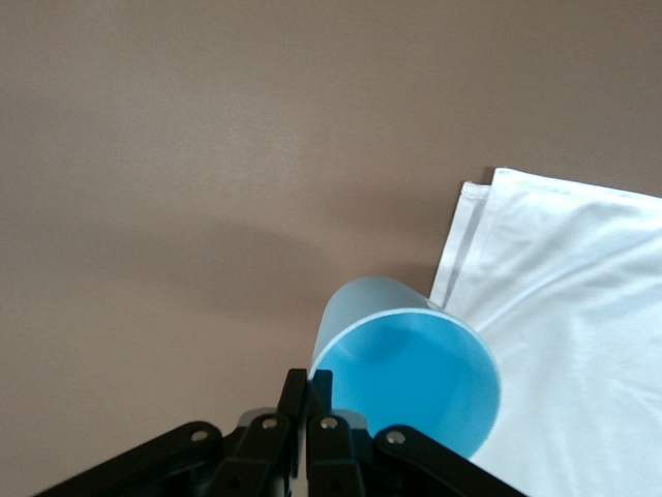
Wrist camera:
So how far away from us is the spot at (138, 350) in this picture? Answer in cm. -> Around 33 centimetres.
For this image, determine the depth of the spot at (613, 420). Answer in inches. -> The depth is 13 inches.
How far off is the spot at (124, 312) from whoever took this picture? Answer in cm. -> Depth: 33 centimetres.
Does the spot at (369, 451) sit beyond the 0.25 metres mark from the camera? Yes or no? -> No.
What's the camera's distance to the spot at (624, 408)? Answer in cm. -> Looks like 32 centimetres.
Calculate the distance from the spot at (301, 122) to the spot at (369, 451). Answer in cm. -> The distance is about 24 centimetres.
